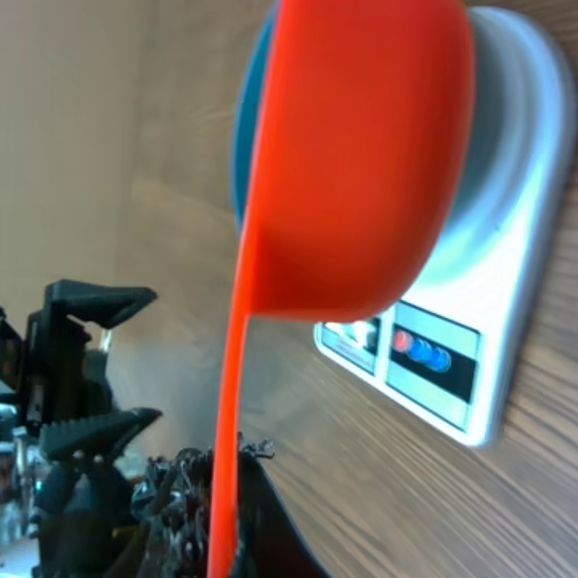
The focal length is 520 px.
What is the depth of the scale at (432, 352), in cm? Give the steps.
Real size ≈ 19.5 cm
Opposite edges: (396, 400), (562, 56)
Size in pixels = √((562 − 396)² + (400 − 56)²) = 382 px
Depth = focal length × real size / size in pixels = 520 × 19.5 / 382 = 26.5 cm
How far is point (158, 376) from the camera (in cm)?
78.4
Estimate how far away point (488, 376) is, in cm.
25.2
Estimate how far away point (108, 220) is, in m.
1.047
